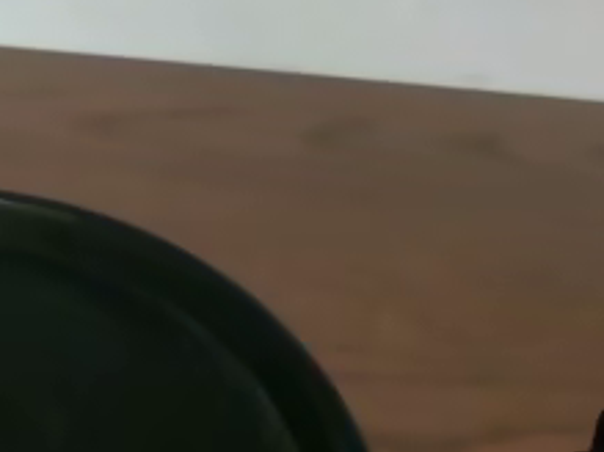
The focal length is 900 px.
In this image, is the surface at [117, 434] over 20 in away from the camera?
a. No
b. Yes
a
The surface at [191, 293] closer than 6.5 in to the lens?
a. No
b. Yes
a
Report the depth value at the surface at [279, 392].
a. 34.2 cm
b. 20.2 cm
a
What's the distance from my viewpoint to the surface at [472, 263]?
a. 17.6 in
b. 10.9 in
a
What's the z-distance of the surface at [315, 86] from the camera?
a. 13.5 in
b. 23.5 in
b
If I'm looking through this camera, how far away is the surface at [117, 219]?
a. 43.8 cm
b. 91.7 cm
a
